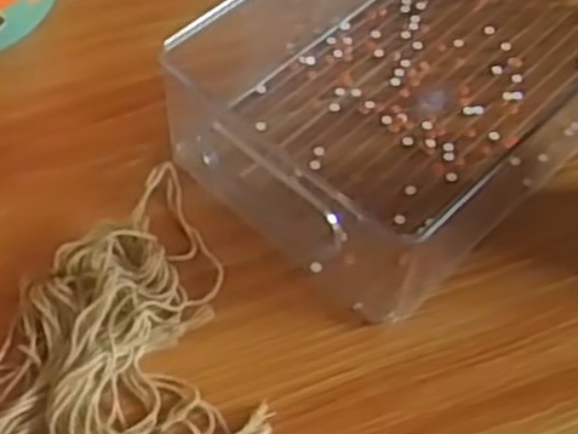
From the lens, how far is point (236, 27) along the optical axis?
518mm

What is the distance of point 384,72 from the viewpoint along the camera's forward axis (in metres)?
0.525

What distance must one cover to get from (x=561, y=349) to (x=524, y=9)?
21.6 cm

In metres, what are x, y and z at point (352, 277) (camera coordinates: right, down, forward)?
(0.030, 0.028, 0.441)

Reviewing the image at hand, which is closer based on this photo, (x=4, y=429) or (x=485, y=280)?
(x=4, y=429)

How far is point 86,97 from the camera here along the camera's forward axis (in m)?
0.506

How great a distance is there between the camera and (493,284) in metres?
0.460

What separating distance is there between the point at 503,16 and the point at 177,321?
27.5cm

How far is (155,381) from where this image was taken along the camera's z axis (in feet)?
1.345

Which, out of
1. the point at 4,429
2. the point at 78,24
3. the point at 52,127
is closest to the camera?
the point at 4,429

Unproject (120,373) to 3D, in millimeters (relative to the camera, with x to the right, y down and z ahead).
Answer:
(-74, 69, 411)

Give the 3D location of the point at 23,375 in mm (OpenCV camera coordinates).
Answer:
(-116, 69, 407)

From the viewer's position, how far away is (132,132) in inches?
19.57

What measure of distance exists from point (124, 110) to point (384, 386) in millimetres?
204

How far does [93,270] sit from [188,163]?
0.082 meters

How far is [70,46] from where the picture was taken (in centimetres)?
53.1

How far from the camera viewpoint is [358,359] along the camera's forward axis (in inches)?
16.67

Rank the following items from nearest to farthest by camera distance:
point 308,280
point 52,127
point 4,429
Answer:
point 4,429 → point 308,280 → point 52,127

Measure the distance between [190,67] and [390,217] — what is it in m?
0.135

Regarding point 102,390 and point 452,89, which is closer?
point 102,390

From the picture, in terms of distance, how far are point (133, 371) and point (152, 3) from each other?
0.817 ft

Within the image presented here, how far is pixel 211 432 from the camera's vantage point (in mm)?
395

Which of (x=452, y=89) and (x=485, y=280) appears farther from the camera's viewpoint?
(x=452, y=89)
